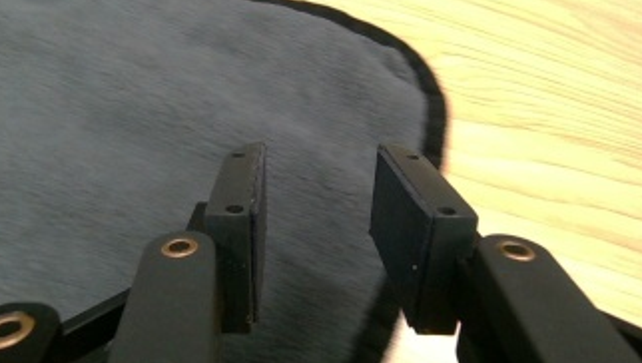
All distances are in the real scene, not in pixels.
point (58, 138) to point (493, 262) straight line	5 inches.
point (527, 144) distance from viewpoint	7 inches.
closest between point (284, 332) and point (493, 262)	Point (493, 262).
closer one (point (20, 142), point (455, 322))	Point (455, 322).
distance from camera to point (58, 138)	5 inches.
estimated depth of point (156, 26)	7 inches.
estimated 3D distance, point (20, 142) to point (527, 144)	7 inches.
